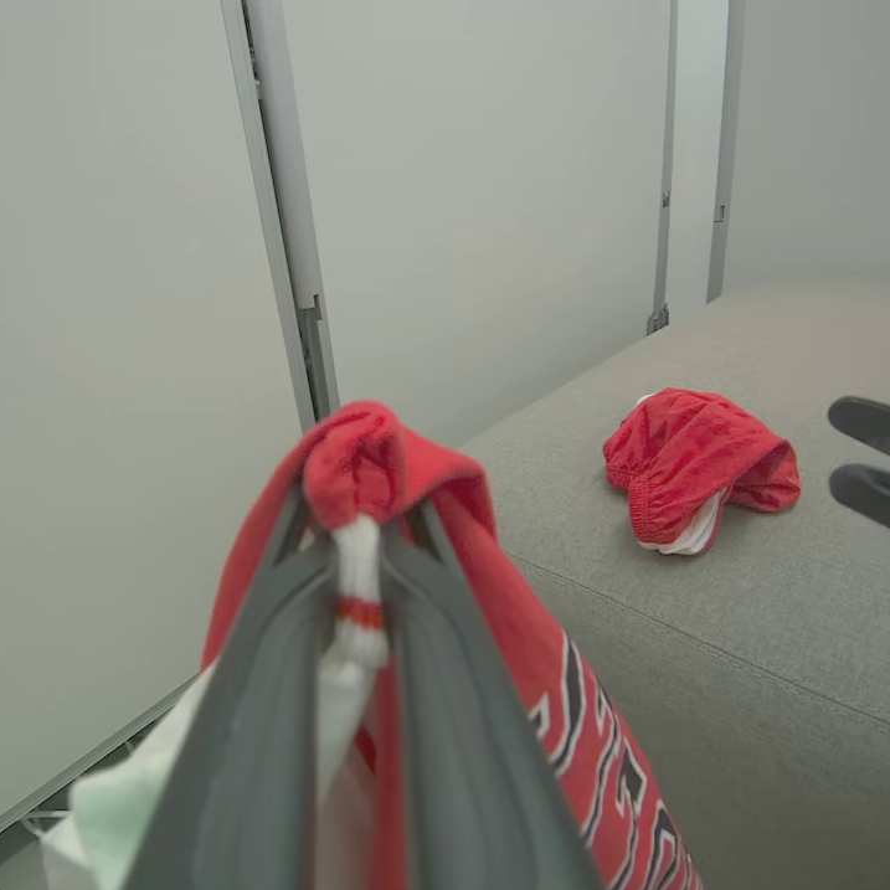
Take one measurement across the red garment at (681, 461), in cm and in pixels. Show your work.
Actual span ≈ 13.1 cm
Opposite edges: (609, 482), (776, 434)
Apparent span = √((776 − 609)² + (482 − 434)²) = 174 px
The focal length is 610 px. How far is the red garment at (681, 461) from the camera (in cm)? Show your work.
Depth = focal length × actual span ÷ apparent span = 610 × 13.1 ÷ 174 = 45.9 cm
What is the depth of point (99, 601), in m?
0.669
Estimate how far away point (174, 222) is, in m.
0.637
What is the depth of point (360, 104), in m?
0.767
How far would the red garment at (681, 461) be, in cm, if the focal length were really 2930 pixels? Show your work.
Depth = focal length × actual span ÷ apparent span = 2930 × 13.1 ÷ 174 = 220.6 cm
